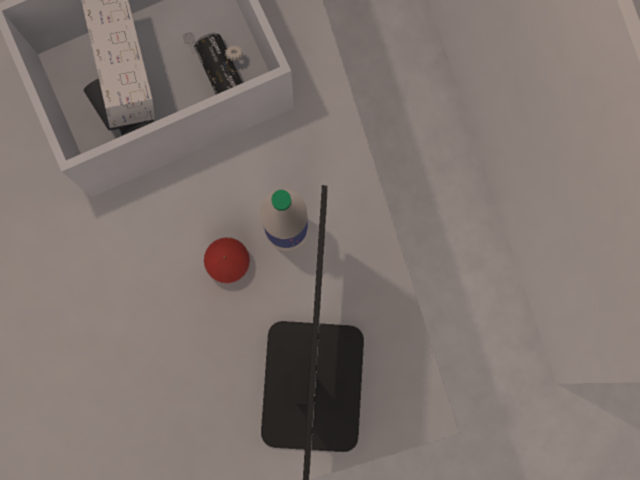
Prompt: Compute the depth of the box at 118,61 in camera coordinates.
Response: 1.64m

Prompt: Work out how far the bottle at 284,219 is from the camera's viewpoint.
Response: 1.58m

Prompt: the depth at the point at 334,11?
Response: 2.58m

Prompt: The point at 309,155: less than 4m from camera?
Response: Yes

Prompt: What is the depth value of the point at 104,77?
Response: 1.63m

